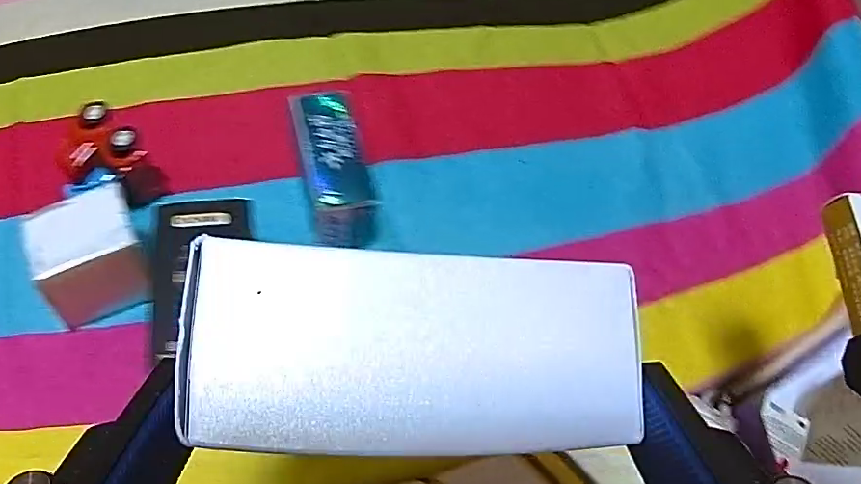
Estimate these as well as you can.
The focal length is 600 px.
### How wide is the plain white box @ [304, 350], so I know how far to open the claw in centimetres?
3.4

